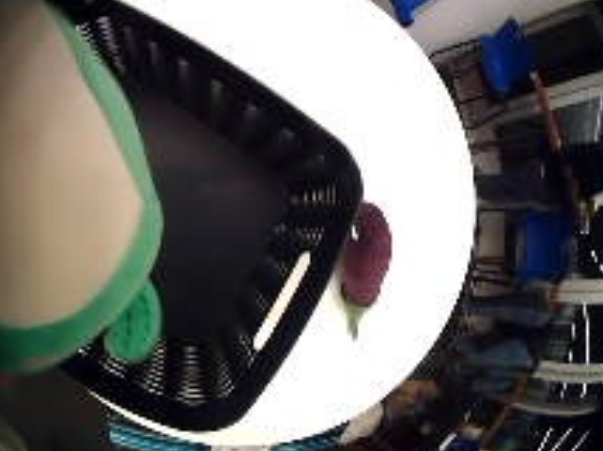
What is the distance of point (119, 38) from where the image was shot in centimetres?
10.8

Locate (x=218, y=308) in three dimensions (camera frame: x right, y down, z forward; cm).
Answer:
(-10.3, 10.9, 24.9)

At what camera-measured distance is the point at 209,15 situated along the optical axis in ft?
0.738

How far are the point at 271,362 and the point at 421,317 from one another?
43.4 cm

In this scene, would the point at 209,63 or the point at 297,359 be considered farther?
the point at 297,359

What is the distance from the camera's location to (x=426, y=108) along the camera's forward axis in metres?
0.451

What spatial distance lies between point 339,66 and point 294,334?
17.29 inches

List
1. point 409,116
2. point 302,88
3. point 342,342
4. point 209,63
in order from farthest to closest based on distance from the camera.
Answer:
point 409,116
point 342,342
point 302,88
point 209,63

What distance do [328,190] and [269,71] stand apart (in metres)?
0.231

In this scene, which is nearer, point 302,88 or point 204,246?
point 204,246

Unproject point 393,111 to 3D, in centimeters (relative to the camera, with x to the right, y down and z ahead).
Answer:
(20.5, -23.9, 39.6)

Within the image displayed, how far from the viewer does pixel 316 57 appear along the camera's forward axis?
1.034 feet

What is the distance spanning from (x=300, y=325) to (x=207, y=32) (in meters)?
0.422

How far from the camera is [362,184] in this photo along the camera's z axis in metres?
0.180

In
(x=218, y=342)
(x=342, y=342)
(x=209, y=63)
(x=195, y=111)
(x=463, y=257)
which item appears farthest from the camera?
(x=463, y=257)

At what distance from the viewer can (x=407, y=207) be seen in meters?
0.410

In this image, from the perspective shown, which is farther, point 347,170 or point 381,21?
point 381,21

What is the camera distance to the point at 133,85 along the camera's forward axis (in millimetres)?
188

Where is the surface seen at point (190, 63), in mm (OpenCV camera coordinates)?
(-95, -137, 131)

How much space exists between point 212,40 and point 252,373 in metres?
0.440

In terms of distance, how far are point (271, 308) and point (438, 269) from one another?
0.450 m

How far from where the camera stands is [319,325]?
333mm

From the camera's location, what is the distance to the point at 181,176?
0.228 m
